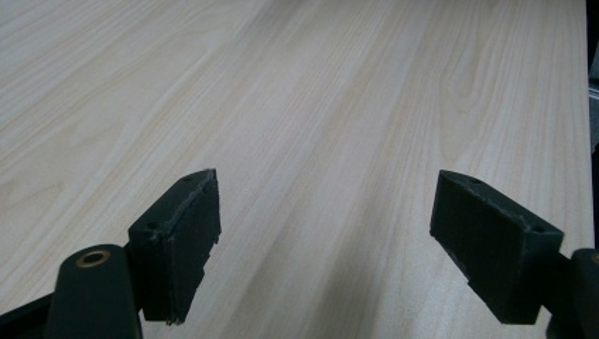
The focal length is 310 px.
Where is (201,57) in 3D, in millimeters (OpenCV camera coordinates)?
(-63, -72, 196)

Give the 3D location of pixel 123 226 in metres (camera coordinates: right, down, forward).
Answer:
(-0.079, 0.026, 0.138)

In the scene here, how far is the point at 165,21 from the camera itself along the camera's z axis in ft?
0.701

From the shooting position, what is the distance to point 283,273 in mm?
129

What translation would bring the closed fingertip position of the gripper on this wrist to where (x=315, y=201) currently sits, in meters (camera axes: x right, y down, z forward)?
(-0.002, 0.008, 0.033)

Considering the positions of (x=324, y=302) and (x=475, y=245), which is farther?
(x=324, y=302)

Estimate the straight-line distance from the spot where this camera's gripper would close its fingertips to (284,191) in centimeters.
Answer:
3.9

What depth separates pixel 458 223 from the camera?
0.083m

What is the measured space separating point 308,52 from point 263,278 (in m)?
0.144

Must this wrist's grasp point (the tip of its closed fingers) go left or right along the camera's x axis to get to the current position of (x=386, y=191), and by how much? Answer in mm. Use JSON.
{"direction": "right", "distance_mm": 33}

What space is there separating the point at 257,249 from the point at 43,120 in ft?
0.464

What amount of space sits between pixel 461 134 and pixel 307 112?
86 millimetres

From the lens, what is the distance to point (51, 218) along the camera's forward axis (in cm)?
13.9

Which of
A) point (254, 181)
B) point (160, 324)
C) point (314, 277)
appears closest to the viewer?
point (160, 324)

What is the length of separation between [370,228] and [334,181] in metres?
0.029

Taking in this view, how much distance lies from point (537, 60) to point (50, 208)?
296mm

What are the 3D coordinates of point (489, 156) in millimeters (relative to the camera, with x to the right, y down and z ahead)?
(101, -7, 162)

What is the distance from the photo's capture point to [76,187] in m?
0.147

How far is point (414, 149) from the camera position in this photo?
0.164 meters

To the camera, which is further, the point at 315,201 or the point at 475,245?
the point at 315,201

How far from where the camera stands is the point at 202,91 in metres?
0.181

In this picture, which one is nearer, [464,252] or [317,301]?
[464,252]

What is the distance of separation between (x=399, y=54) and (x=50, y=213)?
0.702 feet

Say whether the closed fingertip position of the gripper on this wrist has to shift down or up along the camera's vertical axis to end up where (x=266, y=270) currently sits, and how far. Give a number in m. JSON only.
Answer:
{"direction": "down", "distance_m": 0.035}

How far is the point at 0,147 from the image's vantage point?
0.157m

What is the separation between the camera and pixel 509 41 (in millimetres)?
212

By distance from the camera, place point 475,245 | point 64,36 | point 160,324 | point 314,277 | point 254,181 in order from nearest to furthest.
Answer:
1. point 475,245
2. point 160,324
3. point 314,277
4. point 254,181
5. point 64,36
